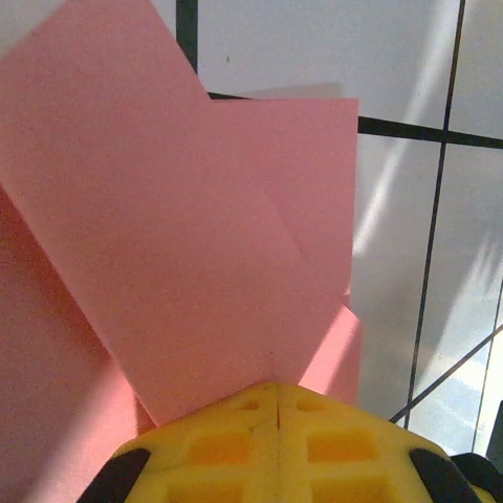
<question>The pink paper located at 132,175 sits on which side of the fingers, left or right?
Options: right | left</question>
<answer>left</answer>
